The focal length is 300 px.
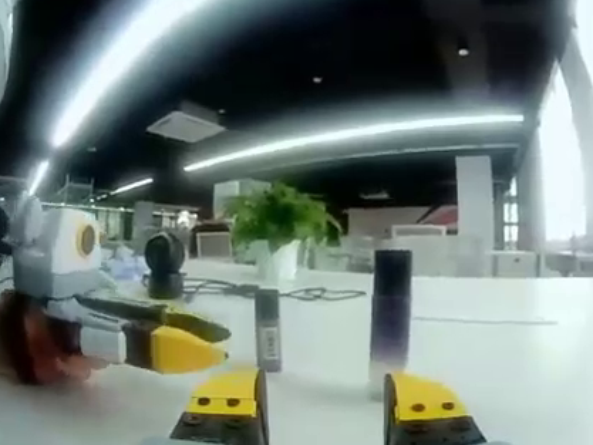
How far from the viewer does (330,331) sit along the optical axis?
1.335ft

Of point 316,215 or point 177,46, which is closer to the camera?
point 316,215

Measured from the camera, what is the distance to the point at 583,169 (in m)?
1.665

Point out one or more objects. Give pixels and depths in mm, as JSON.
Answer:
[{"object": "bottle", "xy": [390, 302], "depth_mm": 210}, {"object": "potted plant", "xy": [280, 221], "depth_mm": 906}, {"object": "short cylinder", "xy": [269, 329], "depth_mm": 268}]

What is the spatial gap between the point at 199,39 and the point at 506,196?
4.965 metres

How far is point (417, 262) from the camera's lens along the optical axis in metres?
1.375

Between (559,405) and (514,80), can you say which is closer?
(559,405)

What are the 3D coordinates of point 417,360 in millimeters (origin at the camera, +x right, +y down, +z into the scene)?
(125, 148, 280)

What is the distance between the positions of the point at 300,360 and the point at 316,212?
669 millimetres

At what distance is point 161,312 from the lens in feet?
0.718

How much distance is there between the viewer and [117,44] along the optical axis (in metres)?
2.211

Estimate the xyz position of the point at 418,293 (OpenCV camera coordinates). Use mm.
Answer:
(292, 172, 671)

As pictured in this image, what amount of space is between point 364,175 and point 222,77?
2933 mm

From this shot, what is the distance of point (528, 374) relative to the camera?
0.194 meters

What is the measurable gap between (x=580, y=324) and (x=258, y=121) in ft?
13.483

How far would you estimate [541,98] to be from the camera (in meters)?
2.506

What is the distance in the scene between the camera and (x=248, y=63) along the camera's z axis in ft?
9.101

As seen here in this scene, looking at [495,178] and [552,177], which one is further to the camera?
[495,178]
